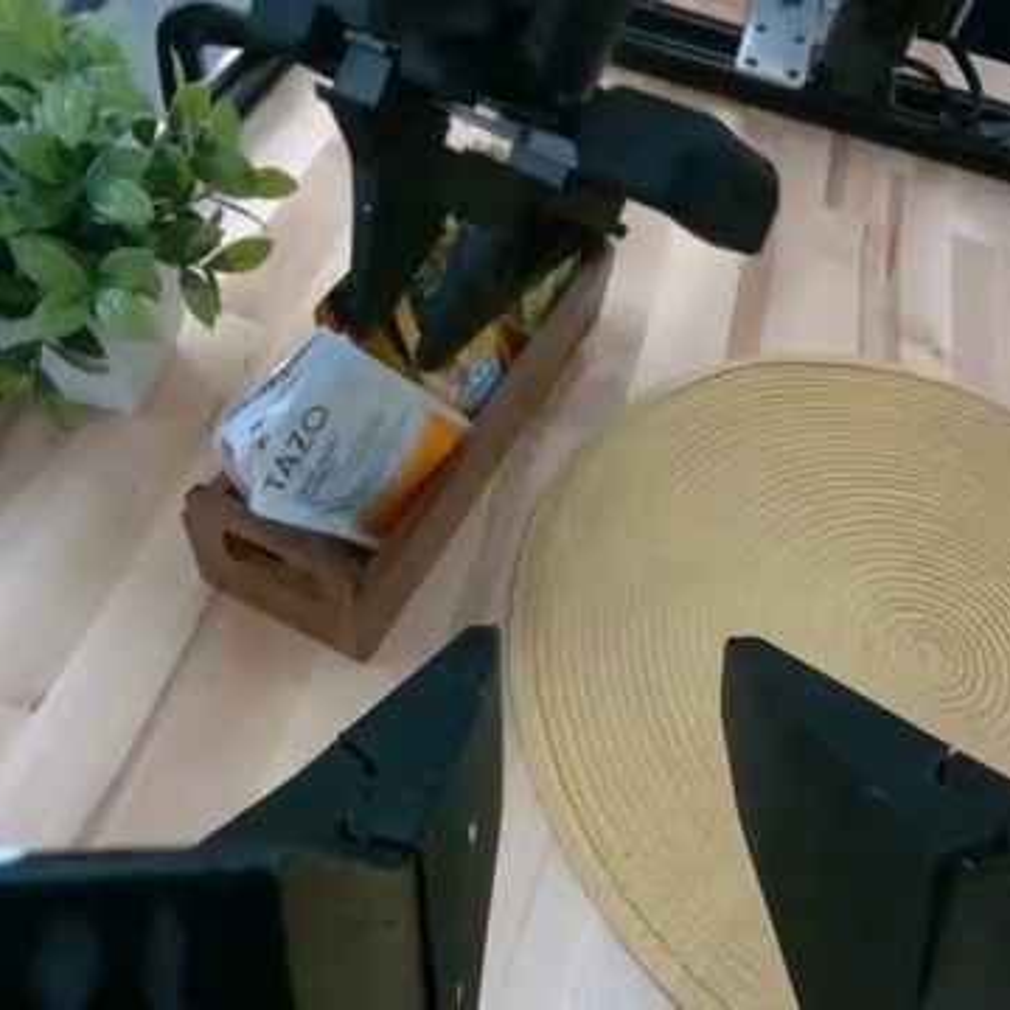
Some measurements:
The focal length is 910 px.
### If the white packet at (340,436) slid sideways at a constant speed, which way, left or right, would get it out of the photo sooner?
left

### Suppose a camera move to centre the wooden box at (315,579) is too small. Which side of centre will the wooden box at (315,579) still be on, left or right?
left

